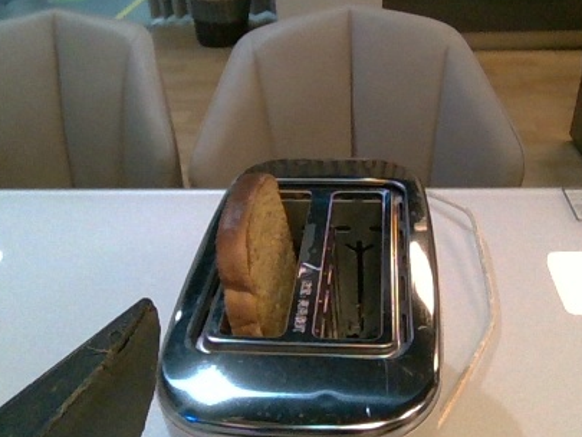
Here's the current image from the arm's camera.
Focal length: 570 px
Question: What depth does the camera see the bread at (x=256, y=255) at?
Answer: 13.1 inches

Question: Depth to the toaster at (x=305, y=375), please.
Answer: 11.2 inches

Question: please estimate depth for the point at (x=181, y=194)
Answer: 32.1 inches

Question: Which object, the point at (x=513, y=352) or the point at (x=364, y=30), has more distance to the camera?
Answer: the point at (x=364, y=30)

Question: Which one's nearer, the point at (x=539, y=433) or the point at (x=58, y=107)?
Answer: the point at (x=539, y=433)

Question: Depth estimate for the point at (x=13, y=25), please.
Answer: 38.4 inches

